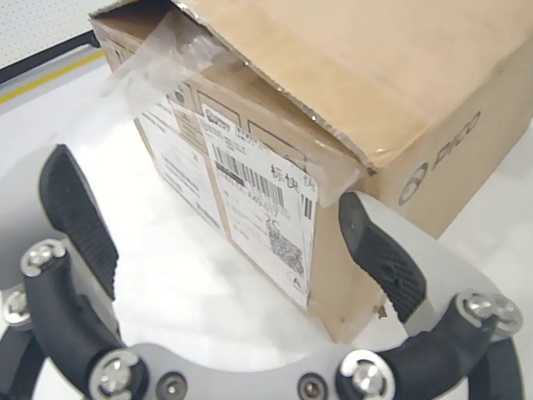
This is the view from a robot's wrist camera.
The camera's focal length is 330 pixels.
the black grip at pixel (375, 252) long side	1.4 inches
the black grip at pixel (375, 252) z-depth	3.7 inches
depth at the box	4.5 inches
distance between the box at pixel (385, 57) and the black grip at pixel (375, 252)	2.6 inches
